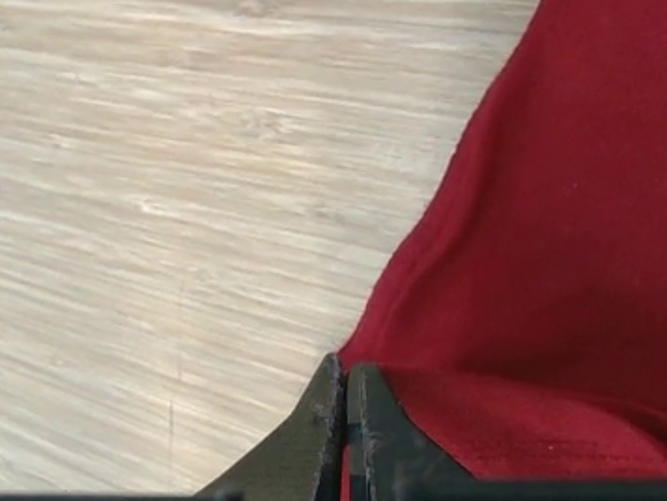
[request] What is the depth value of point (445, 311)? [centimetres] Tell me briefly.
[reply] 20.5 cm, roughly.
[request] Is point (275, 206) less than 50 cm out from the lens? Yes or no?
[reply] yes
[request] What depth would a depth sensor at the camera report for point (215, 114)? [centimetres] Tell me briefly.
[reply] About 23.2 cm from the camera.
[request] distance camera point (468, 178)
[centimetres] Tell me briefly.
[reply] Maybe 18.7 cm.
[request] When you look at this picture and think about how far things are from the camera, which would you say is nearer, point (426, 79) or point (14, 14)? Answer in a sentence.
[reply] Point (426, 79) is in front.
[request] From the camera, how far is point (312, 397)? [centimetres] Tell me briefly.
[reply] Looks like 11.8 cm.
